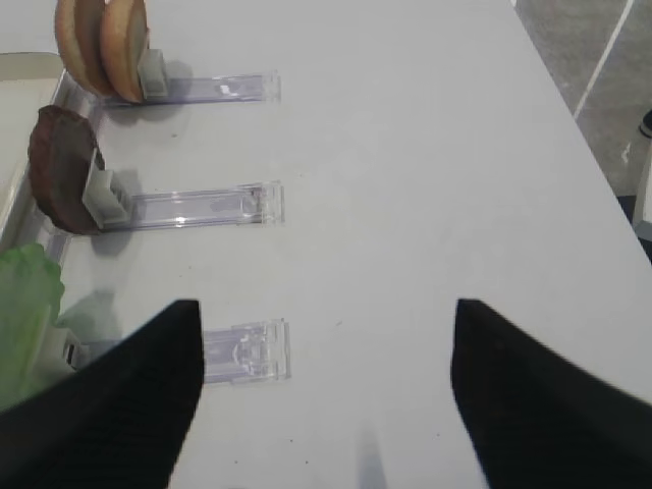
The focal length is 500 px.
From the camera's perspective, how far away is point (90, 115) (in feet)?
1.411

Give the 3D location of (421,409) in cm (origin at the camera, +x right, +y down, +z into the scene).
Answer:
(5.5, 10.6, 29.6)

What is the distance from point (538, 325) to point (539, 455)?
0.897 ft

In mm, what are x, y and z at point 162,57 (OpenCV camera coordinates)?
(-145, -150, 436)

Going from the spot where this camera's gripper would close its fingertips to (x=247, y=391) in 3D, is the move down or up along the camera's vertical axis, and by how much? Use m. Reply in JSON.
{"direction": "down", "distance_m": 0.071}

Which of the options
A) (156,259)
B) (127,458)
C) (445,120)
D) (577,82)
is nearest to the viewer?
(127,458)

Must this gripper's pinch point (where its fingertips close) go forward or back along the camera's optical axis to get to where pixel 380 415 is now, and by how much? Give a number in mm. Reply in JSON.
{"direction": "forward", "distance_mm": 170}

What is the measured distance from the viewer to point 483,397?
0.338 ft

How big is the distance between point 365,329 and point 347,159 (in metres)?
0.157

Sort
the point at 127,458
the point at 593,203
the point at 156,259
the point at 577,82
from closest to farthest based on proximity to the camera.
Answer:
1. the point at 127,458
2. the point at 156,259
3. the point at 593,203
4. the point at 577,82

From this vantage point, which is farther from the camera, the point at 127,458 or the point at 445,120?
the point at 445,120

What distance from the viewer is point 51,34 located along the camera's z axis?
1.639 feet

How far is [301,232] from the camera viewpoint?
0.366 metres

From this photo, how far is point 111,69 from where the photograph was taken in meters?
0.377

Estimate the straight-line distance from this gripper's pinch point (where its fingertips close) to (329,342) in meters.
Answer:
0.198

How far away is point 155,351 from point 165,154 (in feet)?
1.136

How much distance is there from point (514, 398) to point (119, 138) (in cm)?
40.2

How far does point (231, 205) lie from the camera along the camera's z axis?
14.96 inches

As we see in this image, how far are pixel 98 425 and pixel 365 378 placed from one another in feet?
0.818

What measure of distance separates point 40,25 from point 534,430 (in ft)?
1.917

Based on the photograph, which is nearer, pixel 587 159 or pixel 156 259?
pixel 156 259

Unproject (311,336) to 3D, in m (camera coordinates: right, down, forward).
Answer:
(-0.011, 0.069, 0.317)

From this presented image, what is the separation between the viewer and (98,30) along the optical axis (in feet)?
1.204

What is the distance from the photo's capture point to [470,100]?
1.541 feet

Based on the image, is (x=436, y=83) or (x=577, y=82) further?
(x=577, y=82)

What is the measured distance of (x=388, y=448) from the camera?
28.3cm

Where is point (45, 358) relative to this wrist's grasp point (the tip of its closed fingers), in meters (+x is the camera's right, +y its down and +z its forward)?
(-0.143, 0.040, 0.131)
